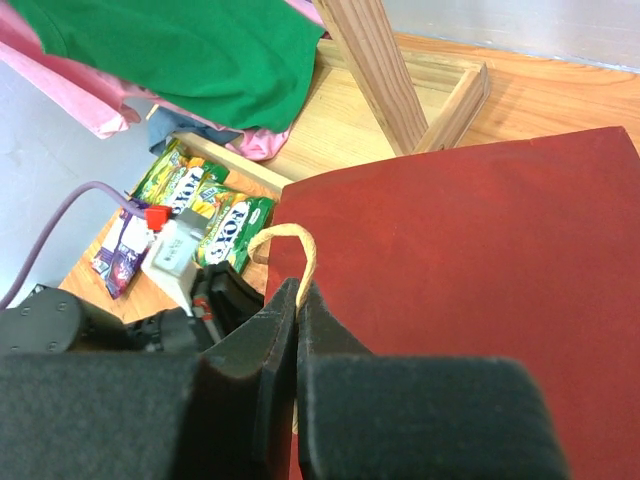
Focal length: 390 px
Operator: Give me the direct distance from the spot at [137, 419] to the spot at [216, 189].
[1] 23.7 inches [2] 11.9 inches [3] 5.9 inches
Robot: 1
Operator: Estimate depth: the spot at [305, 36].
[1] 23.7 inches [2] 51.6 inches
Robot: 1
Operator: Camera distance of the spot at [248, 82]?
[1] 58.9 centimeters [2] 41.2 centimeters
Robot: 1
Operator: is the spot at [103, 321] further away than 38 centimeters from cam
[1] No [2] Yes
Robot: 1
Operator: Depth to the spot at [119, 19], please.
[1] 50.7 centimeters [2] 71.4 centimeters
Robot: 1
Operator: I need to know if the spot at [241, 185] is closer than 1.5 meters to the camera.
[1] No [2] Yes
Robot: 2
